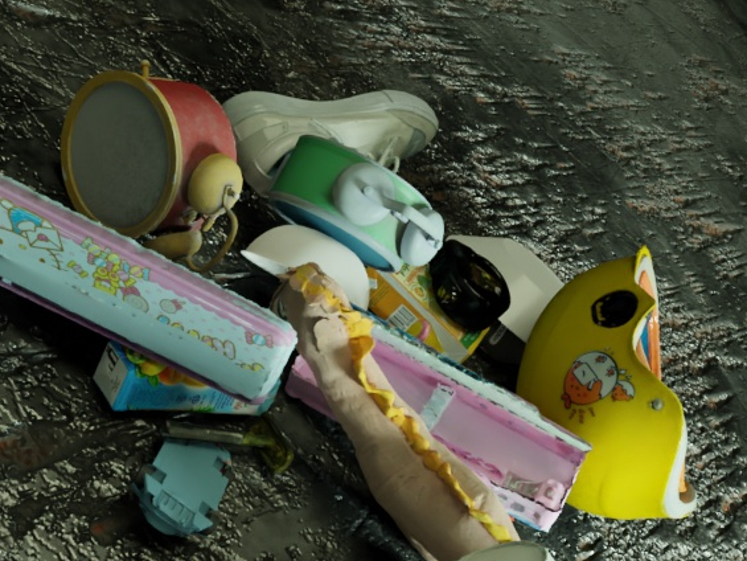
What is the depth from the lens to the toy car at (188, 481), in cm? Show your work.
Edges: (182, 439), (182, 537)
Physical size across the view ~ 6.4 cm
Size in pixels = 537 - 439 = 98 px
Focal length ~ 1210 px
Distance from the camera = focal length * physical size / size in pixels = 1210 * 6.4 / 98 = 79.0 cm
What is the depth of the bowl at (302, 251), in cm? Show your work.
Edges: (241, 251), (369, 300)
Physical size across the view ~ 10.7 cm
Size in pixels = sqrt((369 - 241)**2 + (300 - 251)**2) = 137 px
Distance from the camera = focal length * physical size / size in pixels = 1210 * 10.7 / 137 = 94.5 cm
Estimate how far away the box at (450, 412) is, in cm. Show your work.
Edges: (295, 360), (564, 505)
Physical size across the view ~ 23.0 cm
Size in pixels = sqrt((564 - 295)**2 + (505 - 360)**2) = 306 px
Distance from the camera = focal length * physical size / size in pixels = 1210 * 23.0 / 306 = 90.9 cm
